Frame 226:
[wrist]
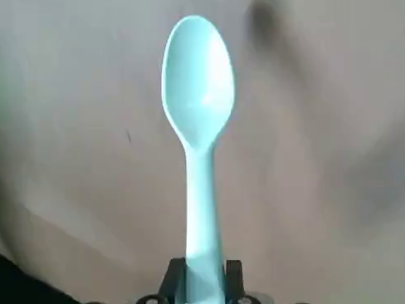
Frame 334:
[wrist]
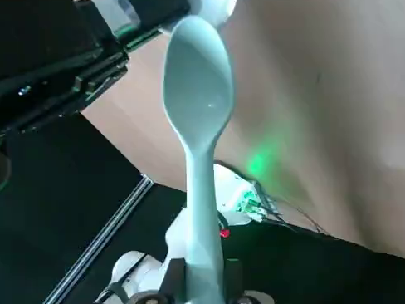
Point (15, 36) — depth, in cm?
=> ~18.2 cm
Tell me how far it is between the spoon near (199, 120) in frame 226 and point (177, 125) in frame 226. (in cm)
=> ~1.0 cm
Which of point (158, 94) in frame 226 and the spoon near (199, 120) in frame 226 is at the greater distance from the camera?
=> point (158, 94) in frame 226
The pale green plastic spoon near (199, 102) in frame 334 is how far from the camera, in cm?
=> ~17.4 cm
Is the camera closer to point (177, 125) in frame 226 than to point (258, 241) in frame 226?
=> yep
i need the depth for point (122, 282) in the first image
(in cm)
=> ~43.9 cm
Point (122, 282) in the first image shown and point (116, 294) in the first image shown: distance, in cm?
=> ~6.1 cm
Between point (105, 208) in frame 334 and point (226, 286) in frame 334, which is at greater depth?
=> point (105, 208) in frame 334
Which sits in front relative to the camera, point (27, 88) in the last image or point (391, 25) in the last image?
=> point (27, 88) in the last image
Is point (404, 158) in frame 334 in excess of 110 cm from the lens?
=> nope
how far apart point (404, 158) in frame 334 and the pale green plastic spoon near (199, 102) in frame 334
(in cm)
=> ~39.6 cm
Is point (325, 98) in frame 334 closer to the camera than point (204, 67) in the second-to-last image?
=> nope
